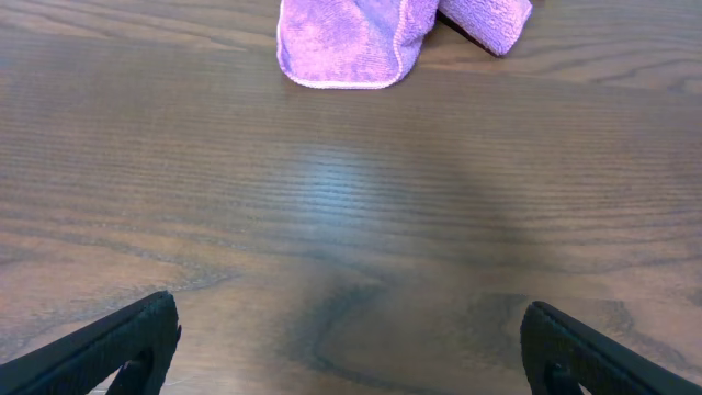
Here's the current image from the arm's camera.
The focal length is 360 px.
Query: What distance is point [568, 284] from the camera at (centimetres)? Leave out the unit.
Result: 20.0
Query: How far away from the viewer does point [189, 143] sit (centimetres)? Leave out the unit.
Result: 23.1
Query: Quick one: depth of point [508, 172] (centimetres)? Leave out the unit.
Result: 23.7
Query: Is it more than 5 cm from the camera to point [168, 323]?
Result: yes
